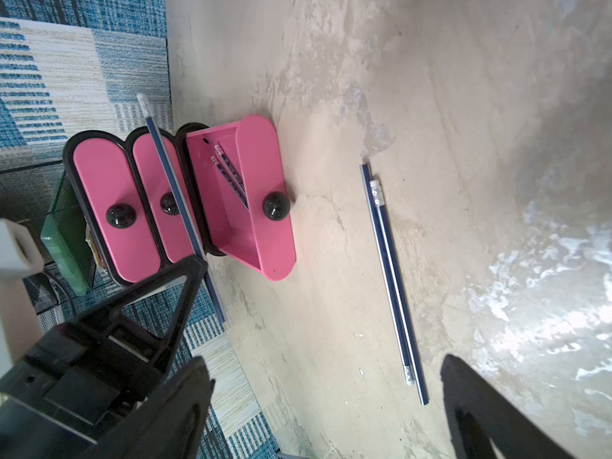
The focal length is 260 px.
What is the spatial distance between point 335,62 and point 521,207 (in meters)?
0.16

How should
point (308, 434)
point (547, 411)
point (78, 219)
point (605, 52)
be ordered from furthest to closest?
point (78, 219) → point (308, 434) → point (547, 411) → point (605, 52)

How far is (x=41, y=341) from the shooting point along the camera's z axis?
147mm

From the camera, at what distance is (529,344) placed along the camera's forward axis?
0.478 ft

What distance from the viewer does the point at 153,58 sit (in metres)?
0.54

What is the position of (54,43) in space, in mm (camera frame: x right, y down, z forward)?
(-414, -288, 456)

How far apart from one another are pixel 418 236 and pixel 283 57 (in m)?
0.20

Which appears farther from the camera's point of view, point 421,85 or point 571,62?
point 421,85

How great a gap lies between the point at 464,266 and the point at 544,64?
4.27 inches

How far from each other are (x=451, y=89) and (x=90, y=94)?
2.165 ft

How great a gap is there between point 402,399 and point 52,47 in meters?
0.71

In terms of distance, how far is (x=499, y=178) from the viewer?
13.5cm

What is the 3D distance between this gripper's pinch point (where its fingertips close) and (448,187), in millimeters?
129

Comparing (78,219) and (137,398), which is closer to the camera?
(137,398)

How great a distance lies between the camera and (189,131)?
39.7 centimetres

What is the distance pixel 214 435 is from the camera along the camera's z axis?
76.2cm

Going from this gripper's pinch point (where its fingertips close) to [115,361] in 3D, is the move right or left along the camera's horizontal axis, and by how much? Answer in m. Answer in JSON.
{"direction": "left", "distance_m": 0.118}

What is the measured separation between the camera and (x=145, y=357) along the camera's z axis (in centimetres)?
17.2

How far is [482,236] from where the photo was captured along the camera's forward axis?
0.15 m

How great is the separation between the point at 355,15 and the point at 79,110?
613 mm

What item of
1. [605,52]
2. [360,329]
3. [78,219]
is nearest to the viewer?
[605,52]

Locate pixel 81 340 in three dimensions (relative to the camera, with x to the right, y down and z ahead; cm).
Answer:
(-12.4, 5.7, 15.3)

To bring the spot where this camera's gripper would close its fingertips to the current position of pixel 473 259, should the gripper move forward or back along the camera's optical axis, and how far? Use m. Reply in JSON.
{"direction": "forward", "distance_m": 0.063}

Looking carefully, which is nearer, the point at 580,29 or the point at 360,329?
the point at 580,29

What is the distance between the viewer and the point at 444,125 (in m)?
0.15

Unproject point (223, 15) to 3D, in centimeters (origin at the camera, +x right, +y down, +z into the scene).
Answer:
(-9.7, -23.8, 31.3)

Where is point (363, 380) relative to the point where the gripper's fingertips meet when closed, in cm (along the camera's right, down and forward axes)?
(6.0, 11.4, 20.3)
